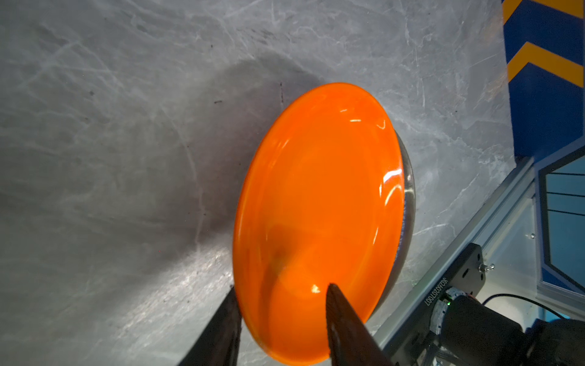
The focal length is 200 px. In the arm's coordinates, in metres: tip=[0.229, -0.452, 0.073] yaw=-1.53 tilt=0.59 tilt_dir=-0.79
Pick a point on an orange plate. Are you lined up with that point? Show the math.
Orange plate: at (317, 229)
Where the gripper would land: (247, 250)
Error right in the picture ≈ 0.031 m
Error up in the picture ≈ 0.022 m
Picture right, in the arm's axes = (cos(yaw), sin(yaw)) = (cos(-1.53), sin(-1.53)) = (0.041, -0.999)
Picture up, in the arm's axes = (-sin(yaw), cos(yaw)) = (0.999, 0.041)
Move = error right × picture right + error up × picture up = 0.031 × (0.041, -0.999) + 0.022 × (0.999, 0.041) = (0.023, -0.030) m
Goal = tip + move = (0.229, -0.452) + (0.023, -0.030) = (0.252, -0.482) m
Distance to move = √(0.023² + (-0.030)²) = 0.038 m
Lined up (within 0.02 m)? 0.038 ≥ 0.02, so no
